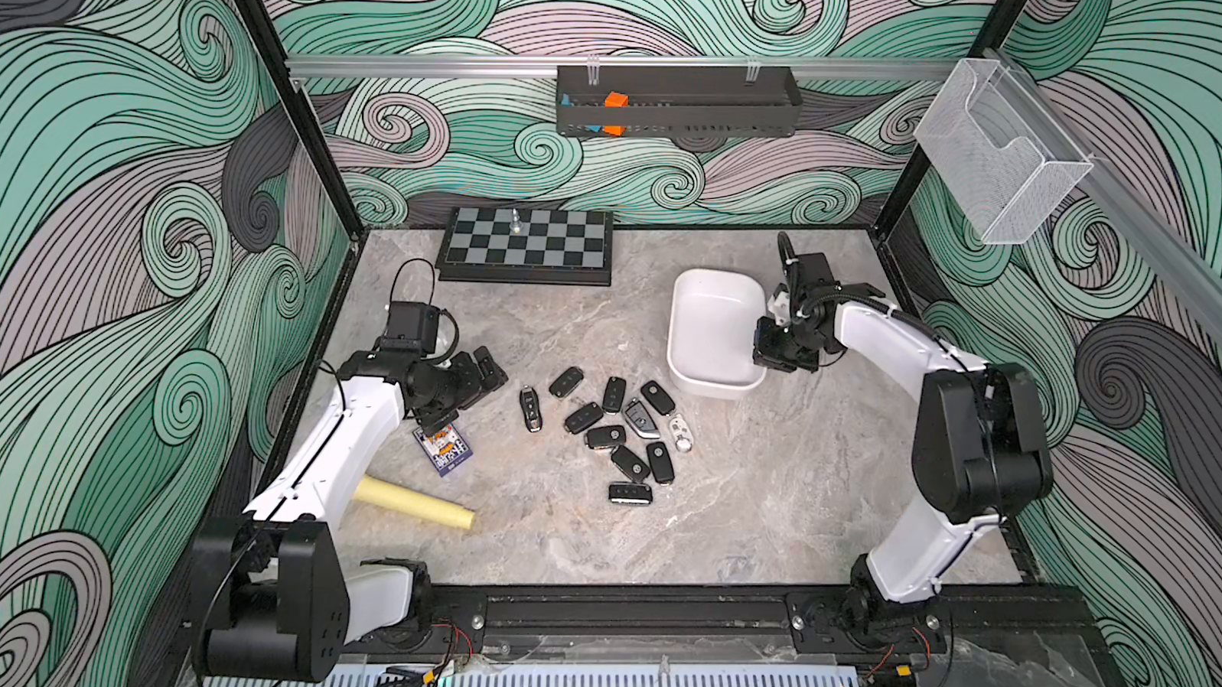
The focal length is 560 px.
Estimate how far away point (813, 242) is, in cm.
121.5
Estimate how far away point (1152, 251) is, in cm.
64.9
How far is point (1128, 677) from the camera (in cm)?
70.8
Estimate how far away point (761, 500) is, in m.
0.861
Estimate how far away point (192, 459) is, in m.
0.778
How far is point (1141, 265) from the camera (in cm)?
65.8
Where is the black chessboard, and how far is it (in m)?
(551, 246), 1.155 m
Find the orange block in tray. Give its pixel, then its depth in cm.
(613, 99), 88.4 cm
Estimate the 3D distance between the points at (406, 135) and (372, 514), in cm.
69.0
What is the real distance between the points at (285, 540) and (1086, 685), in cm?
94.9
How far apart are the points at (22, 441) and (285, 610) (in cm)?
37.3
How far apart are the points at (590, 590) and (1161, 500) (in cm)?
71.8
